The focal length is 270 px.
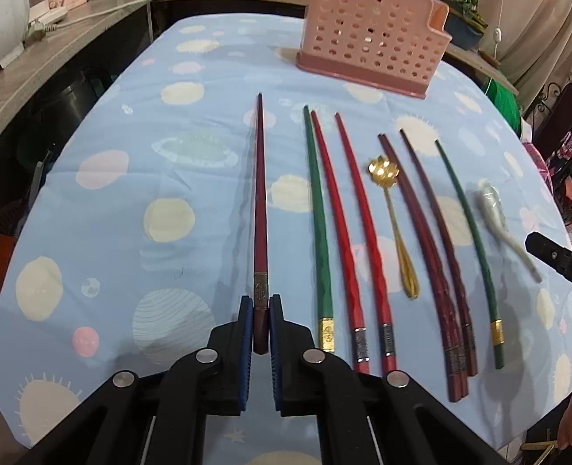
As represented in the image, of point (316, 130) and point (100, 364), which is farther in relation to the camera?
point (316, 130)

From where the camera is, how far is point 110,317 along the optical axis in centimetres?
13.0

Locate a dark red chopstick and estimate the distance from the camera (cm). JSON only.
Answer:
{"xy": [259, 192], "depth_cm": 17.5}

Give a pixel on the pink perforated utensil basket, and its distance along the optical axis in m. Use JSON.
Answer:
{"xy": [370, 37], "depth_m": 0.248}

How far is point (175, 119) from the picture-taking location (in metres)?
0.218

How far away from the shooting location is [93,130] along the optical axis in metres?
0.200

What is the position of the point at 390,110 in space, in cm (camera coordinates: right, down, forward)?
(12.4, -14.1, 27.8)

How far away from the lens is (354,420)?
0.049 m

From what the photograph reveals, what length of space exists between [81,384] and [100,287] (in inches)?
2.49

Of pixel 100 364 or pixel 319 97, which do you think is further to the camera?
pixel 319 97

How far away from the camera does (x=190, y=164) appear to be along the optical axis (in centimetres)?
19.4

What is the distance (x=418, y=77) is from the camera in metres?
0.290

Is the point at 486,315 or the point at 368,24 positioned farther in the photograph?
the point at 368,24

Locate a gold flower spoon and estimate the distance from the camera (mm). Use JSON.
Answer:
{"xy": [392, 220], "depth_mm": 198}

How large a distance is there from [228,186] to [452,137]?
279 mm

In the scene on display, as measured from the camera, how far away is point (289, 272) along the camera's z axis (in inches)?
6.48

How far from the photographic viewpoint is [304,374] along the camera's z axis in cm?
7.1

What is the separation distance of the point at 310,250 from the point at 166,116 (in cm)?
17.9

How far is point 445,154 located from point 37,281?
0.389 meters

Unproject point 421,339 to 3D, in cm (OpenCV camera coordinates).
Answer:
(9.1, 7.0, 15.4)
